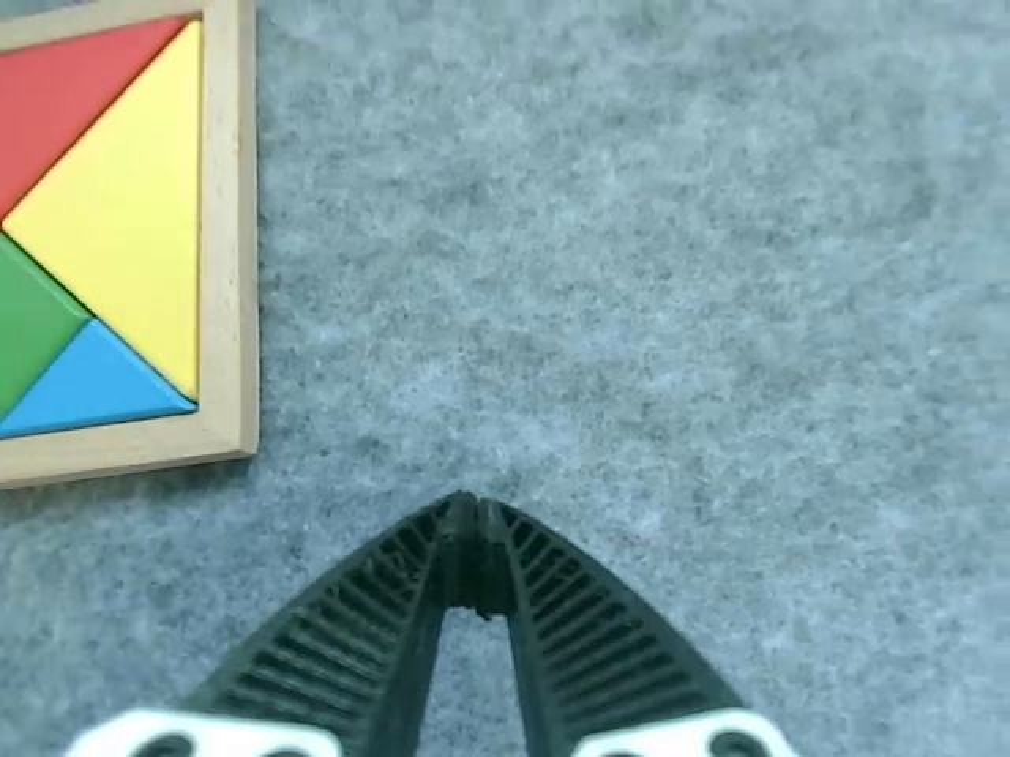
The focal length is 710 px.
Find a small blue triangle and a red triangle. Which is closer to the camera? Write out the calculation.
Small blue triangle: pixel (100, 385), depth ~ 15.3 cm
Red triangle: pixel (57, 85), depth ~ 17.3 cm
Comparison: 15.3 < 17.3
Closer to the camera: small blue triangle
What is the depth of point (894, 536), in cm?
13.3
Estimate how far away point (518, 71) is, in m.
0.167
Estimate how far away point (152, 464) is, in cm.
15.1
